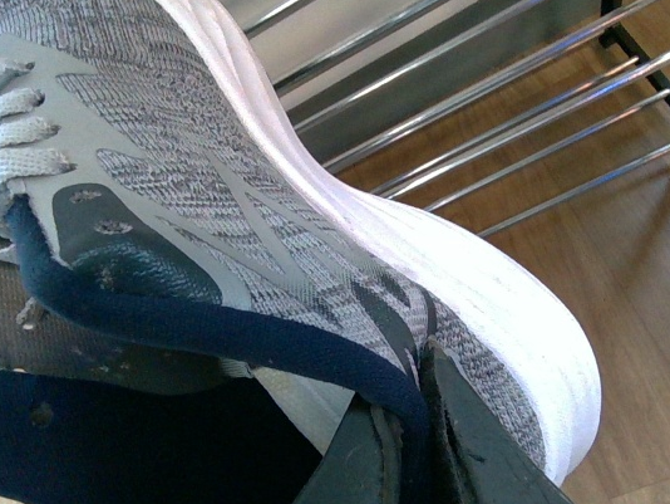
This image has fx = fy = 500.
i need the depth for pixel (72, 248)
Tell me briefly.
From the lens, pixel (72, 248) is about 3.0 inches away.
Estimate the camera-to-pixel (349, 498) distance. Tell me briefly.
The camera is separated from pixel (349, 498) by 2.4 inches.
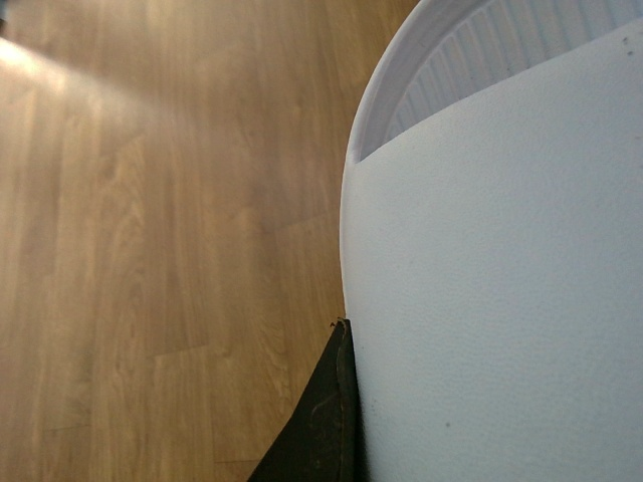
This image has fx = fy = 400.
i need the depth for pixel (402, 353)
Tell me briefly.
From the lens, pixel (402, 353) is about 2.7 inches away.
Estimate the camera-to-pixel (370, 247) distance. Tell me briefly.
The camera is separated from pixel (370, 247) by 3.1 inches.
